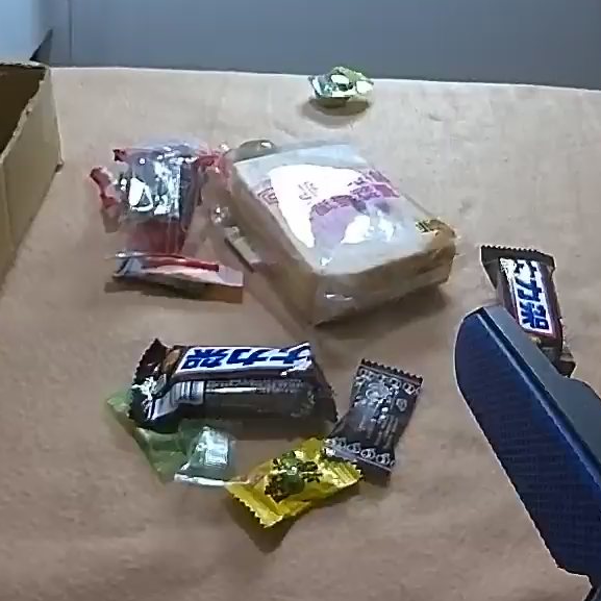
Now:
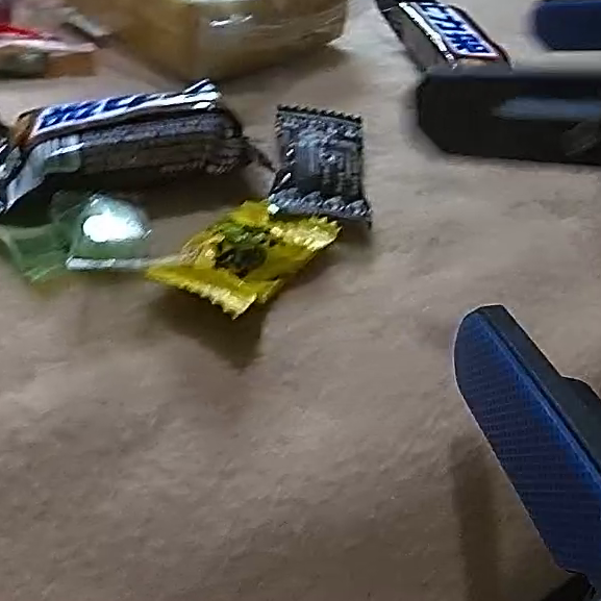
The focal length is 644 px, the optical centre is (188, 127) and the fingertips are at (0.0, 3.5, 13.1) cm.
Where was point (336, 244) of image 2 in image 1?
[360, 483]
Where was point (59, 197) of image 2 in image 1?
[185, 421]
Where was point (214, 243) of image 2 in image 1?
[271, 474]
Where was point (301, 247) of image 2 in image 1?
[331, 484]
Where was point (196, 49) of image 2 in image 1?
[314, 305]
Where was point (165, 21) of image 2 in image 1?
[295, 277]
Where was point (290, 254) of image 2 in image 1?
[321, 488]
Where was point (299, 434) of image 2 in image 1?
[284, 600]
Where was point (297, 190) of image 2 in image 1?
[345, 439]
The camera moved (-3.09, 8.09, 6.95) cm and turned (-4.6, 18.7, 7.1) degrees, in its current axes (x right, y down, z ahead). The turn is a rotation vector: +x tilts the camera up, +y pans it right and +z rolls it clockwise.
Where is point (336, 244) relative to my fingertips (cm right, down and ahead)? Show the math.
Match in image 1: (360, 483)
Lens distortion: too large to triangulate
Depth ≈ 16.5 cm
Right of the camera = (x − centre x) × depth / focal length = (336 − 188) × 16.5 / 644 = 3.8 cm
Down from the camera = (y − centre y) × depth / focal length = (244 − 127) × 16.5 / 644 = 3.0 cm
From the fingertips = (right, down, depth) − fingertips = (3.8, 3.0, 16.5) − (0.0, 3.5, 13.1) = (3.8, -0.5, 3.4) cm
Between the fingers? no
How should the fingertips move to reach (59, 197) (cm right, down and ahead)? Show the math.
Match in image 1: (185, 421)
Lens distortion: too large to triangulate
Depth ≈ 15.9 cm
Right of the camera = (x − centre x) × depth / focal length = (59 − 188) × 15.9 / 644 = -3.2 cm
Down from the camera = (y − centre y) × depth / focal length = (197 − 127) × 15.9 / 644 = 1.7 cm
From the fingertips = (right, down, depth) − fingertips = (-3.2, 1.7, 15.9) − (0.0, 3.5, 13.1) = (-3.2, -1.8, 2.8) cm
Between the fingers? no
